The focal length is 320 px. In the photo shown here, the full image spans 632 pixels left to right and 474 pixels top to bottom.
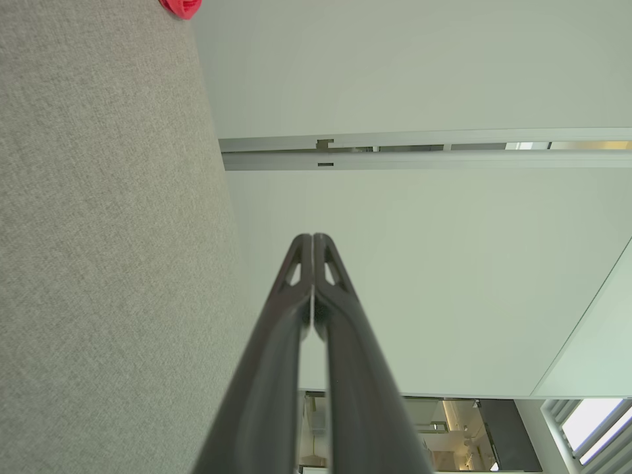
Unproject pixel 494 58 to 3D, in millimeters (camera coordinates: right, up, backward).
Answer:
(316, 315, -561)

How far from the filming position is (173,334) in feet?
0.817

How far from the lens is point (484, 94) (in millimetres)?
599

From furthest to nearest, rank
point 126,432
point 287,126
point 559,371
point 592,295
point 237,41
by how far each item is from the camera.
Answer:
point 559,371 → point 592,295 → point 287,126 → point 237,41 → point 126,432

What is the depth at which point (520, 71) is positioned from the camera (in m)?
0.569

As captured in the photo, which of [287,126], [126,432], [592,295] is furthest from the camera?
[592,295]

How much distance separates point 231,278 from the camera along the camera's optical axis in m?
0.384

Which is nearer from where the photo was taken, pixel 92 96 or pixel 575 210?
pixel 92 96

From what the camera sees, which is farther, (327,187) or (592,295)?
(592,295)

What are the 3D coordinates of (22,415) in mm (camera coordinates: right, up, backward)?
(-131, -80, -133)

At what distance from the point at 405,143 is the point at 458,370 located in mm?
816

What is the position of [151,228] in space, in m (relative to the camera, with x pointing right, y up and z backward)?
(-0.116, 0.006, -0.220)

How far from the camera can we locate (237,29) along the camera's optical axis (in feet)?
1.830

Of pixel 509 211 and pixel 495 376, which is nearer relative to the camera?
pixel 509 211

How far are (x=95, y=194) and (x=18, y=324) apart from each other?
7.4 centimetres

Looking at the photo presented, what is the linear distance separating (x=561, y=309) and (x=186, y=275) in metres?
1.021

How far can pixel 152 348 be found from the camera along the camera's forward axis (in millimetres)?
222

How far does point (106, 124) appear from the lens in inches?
6.95

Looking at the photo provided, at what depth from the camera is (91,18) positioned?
162mm

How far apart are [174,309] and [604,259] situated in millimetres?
986

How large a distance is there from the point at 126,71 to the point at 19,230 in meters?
0.120

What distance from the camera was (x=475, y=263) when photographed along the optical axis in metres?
0.834

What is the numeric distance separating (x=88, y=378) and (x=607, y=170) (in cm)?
92.4
